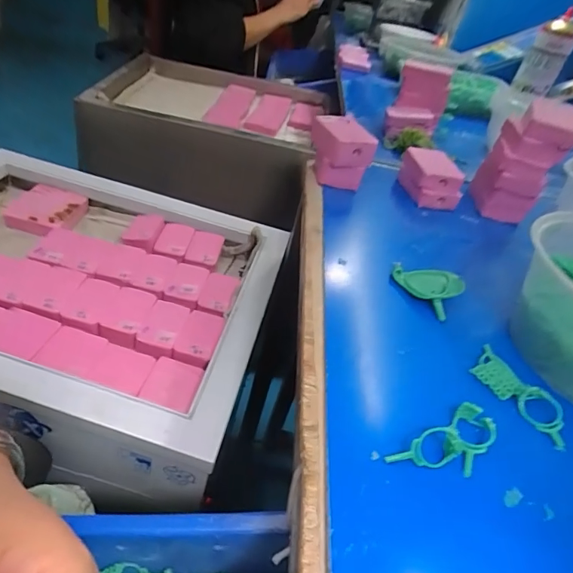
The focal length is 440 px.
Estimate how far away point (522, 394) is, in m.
0.277
